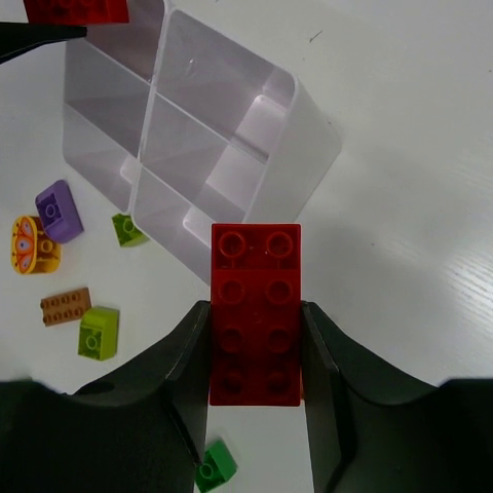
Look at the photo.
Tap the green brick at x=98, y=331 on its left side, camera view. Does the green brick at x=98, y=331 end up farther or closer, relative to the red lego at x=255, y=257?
Closer.
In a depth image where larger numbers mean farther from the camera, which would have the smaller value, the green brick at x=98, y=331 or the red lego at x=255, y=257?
The red lego.
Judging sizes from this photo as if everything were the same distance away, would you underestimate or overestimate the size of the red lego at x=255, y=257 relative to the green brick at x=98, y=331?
Overestimate.
